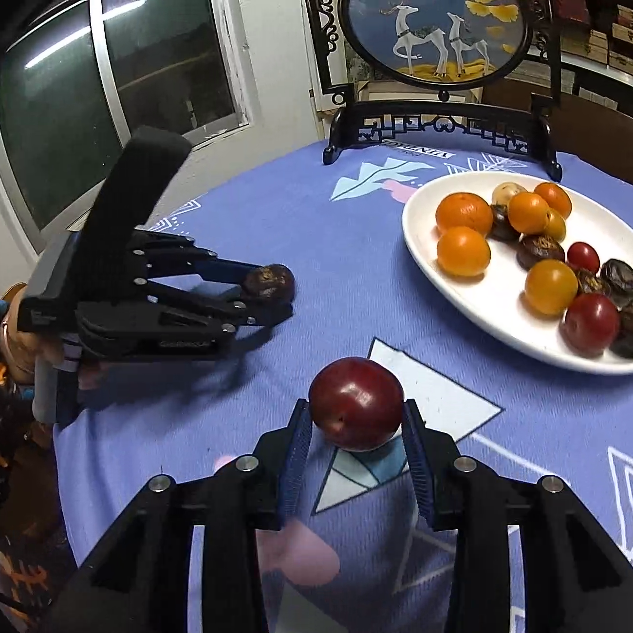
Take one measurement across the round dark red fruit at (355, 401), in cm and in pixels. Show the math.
Physical span ≈ 3.9 cm
Edge pixels: (352, 451), (359, 356)
Apparent span = sqrt((359 - 352)^2 + (451 - 356)^2) = 95 px
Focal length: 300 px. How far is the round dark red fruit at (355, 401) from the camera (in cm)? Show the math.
Distance = focal length * physical span / apparent span = 300 * 3.9 / 95 = 12.3 cm
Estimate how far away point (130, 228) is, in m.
0.093
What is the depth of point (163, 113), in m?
0.792
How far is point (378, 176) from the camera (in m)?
0.355
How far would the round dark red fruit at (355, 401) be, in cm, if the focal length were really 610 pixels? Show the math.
Distance = focal length * physical span / apparent span = 610 * 3.9 / 95 = 25.0 cm
